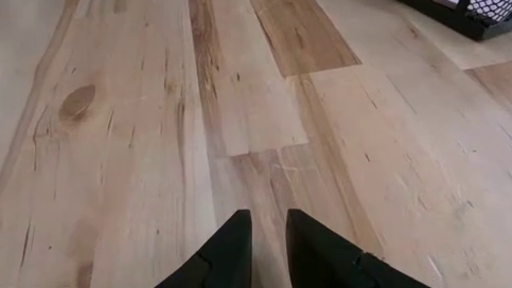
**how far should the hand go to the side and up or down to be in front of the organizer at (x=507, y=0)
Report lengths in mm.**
132 to the right / 74 up

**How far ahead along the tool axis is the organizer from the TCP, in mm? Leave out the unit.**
105

